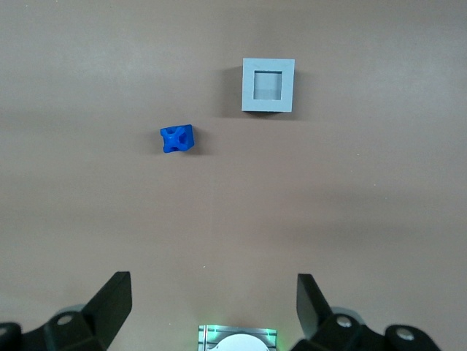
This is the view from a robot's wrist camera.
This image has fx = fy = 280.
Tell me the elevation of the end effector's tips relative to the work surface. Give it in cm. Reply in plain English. I'd estimate 46.2 centimetres.
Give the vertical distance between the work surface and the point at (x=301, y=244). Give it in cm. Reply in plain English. Its height is 0.0 centimetres.
